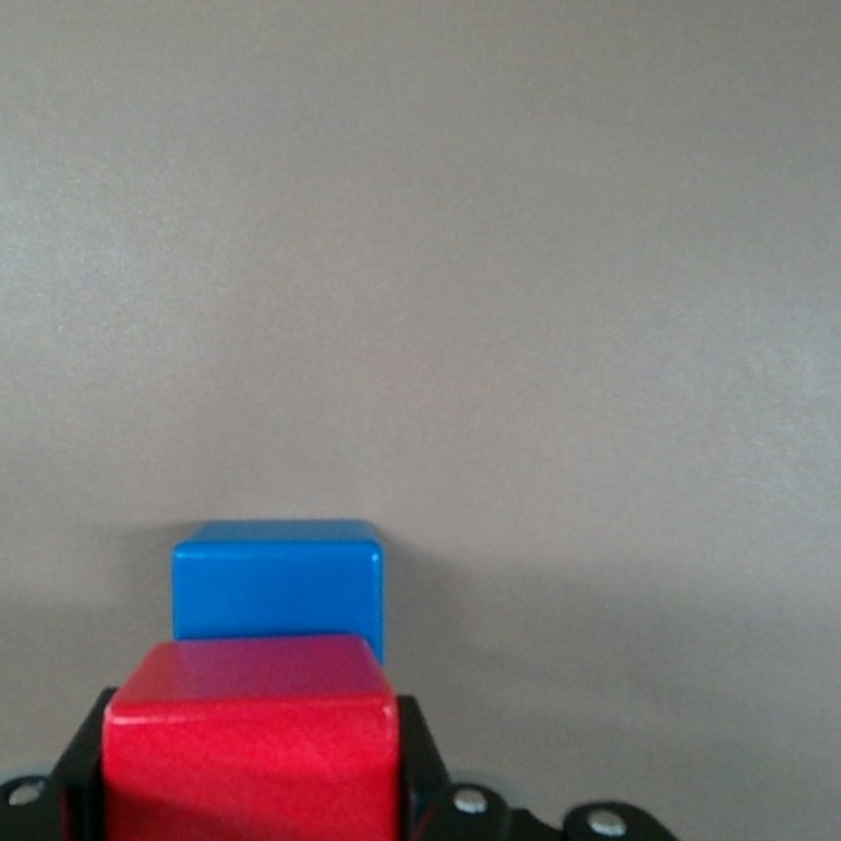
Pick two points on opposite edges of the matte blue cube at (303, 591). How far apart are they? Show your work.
Real size: about 4.9 cm
Edges: (171, 591), (384, 591)
Apparent size = 384 - 171 = 213 px
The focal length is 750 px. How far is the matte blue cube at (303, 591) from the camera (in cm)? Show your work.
Depth = focal length * real size / apparent size = 750 * 4.9 / 213 = 17.3 cm
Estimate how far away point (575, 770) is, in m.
0.22
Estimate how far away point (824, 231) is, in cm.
21.2
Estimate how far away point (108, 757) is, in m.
0.13
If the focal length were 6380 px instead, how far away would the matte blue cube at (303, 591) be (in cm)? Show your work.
Depth = focal length * real size / apparent size = 6380 * 4.9 / 213 = 146.8 cm
